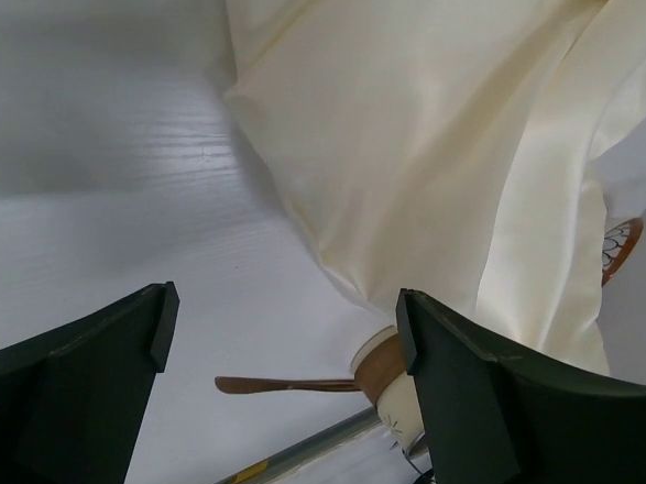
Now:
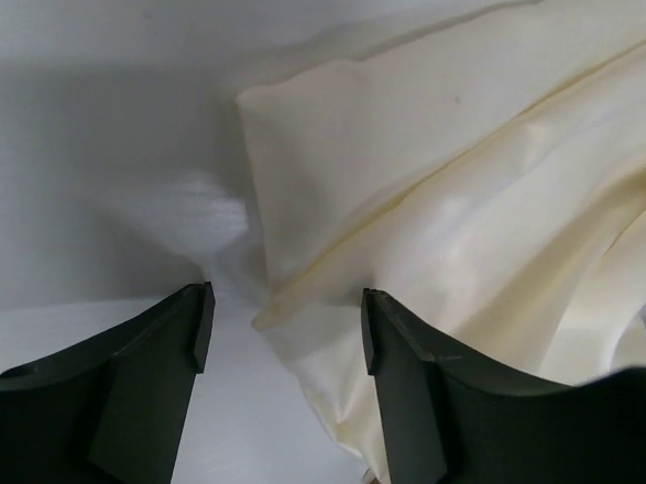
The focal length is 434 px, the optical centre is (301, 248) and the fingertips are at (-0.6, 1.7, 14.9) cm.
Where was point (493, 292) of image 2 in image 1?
[461, 102]
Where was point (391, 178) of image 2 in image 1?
out of view
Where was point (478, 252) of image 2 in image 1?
[443, 50]
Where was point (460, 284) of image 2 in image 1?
[428, 88]
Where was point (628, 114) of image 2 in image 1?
out of view
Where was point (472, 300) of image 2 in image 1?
[441, 110]
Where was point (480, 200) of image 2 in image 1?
out of view
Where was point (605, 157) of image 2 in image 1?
out of view
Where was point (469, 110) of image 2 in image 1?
out of view
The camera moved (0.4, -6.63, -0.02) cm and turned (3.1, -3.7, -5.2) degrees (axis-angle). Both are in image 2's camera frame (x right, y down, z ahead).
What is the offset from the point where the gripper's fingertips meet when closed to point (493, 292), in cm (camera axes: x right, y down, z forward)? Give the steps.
Same point in image 1: (461, 102)
Lens distortion: small
With the camera's turn undone = (461, 102) rotated by (-3.1, 3.7, 5.2) degrees = (503, 141)
Disparity in y = 141 - 292 = -151 px
Pixels from centre = 141 - 248 = -107 px
Depth = (focal length × move down - pixels from centre × move ahead) / disparity = (434 × (-6.63) - (-107) × (-0.02)) / (-151) = (-2877.42 - 2.14) / (-151) = -2879.56 / (-151) = 19.1 cm
Right of the camera = (x - centre x) × depth / focal length = (493 - 301) × 19.1 / 434 = 8.4 cm
Down from the camera = (y - centre y) × depth / focal length = (292 - 248) × 19.1 / 434 = 1.9 cm
Offset = (right, down, depth) - fingertips = (8.4, 1.9, 19.1) - (-0.6, 1.7, 14.9) = (9.0, 0.2, 4.2) cm
Would the fingertips close on that exact spot? no
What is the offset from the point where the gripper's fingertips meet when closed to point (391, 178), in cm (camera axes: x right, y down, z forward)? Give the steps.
Same point in image 1: out of view, so can't triangulate
Depth by eye ≈ 13.9 cm
Right of the camera = (x - centre x) × depth / focal length = (391 - 301) × 13.9 / 434 = 2.9 cm
Down from the camera = (y - centre y) × depth / focal length = (178 - 248) × 13.9 / 434 = -2.2 cm
Offset = (right, down, depth) - fingertips = (2.9, -2.2, 13.9) - (-0.6, 1.7, 14.9) = (3.5, -3.9, -1.0) cm
Would the fingertips close on that exact spot? no
